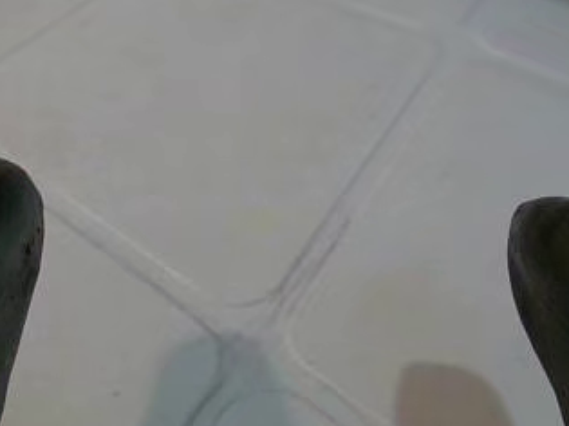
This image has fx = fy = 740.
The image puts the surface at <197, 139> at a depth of 177 millimetres.
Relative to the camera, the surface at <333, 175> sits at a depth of 167 millimetres.
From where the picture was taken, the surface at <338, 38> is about 207 millimetres away.
